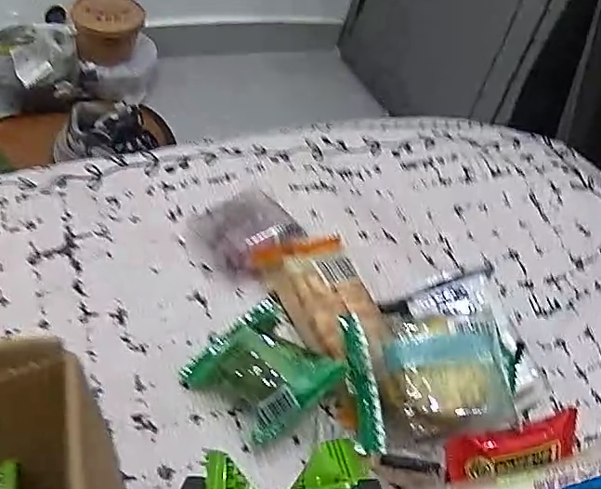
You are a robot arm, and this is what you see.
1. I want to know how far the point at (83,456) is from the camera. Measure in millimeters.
177 millimeters.
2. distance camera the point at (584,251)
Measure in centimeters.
Around 42.3 centimeters.
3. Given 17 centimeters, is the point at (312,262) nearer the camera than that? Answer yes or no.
No.
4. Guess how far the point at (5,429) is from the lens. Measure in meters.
It's roughly 0.215 meters from the lens.
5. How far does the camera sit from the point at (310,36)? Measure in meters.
Around 1.549 meters.
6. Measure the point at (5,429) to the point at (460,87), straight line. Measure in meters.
Looks like 1.192 meters.
